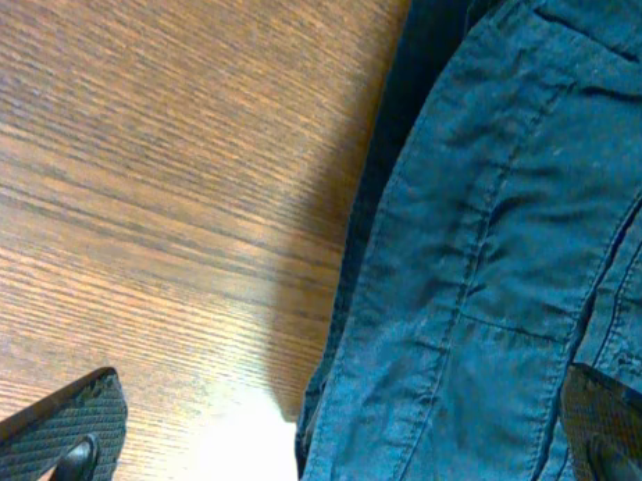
### For this image, determine the depth of the navy cloth at pixel column 569, row 230. No need to be exact.
roughly 20 cm

### Should the hand be moved left or right to match up with the navy cloth at pixel column 569, row 230?
right

